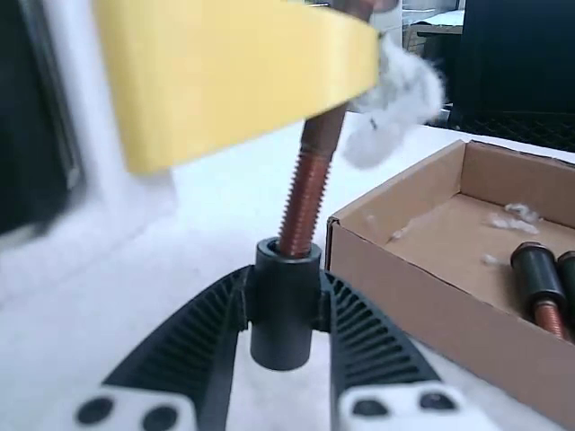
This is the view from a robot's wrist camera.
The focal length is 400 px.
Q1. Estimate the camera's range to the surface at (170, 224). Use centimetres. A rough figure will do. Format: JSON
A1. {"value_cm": 27}

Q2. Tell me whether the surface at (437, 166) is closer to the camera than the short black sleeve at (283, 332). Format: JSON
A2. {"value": false}

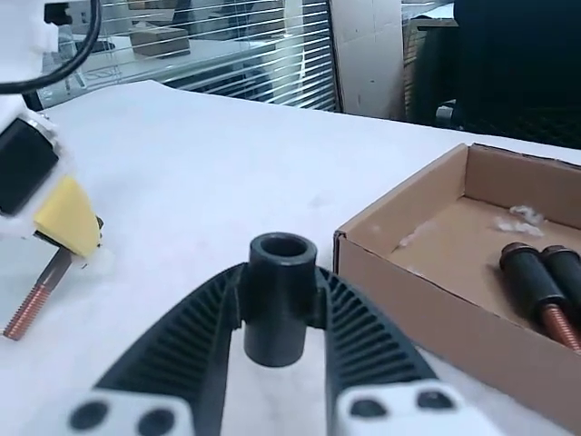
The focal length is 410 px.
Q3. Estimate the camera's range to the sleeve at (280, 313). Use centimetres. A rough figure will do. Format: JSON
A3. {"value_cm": 12}

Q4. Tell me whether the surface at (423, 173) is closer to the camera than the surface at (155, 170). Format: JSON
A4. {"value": true}

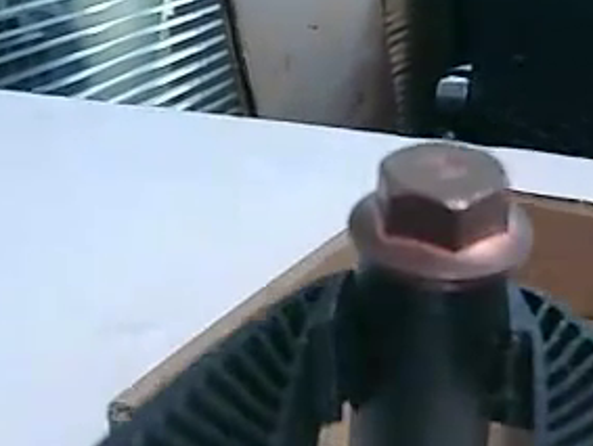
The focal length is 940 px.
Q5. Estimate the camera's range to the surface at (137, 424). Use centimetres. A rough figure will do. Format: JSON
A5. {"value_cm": 10}

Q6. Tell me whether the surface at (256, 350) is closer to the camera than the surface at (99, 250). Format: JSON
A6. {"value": true}

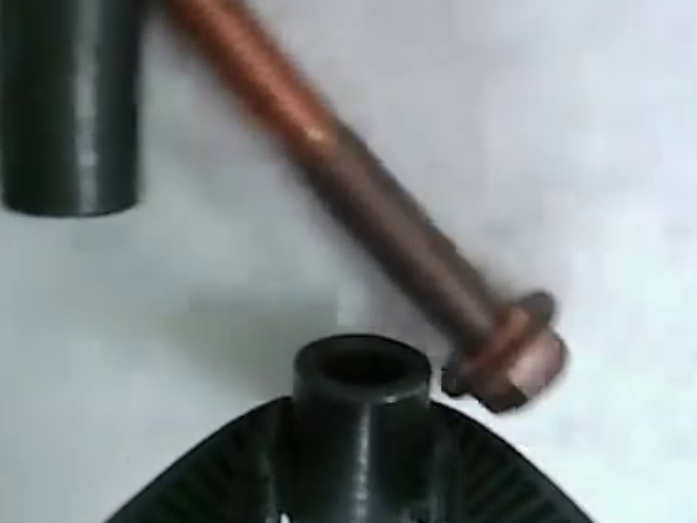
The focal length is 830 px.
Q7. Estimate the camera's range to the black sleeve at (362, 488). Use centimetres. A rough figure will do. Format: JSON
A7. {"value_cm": 11}

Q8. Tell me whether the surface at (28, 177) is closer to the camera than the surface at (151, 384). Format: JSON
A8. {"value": true}

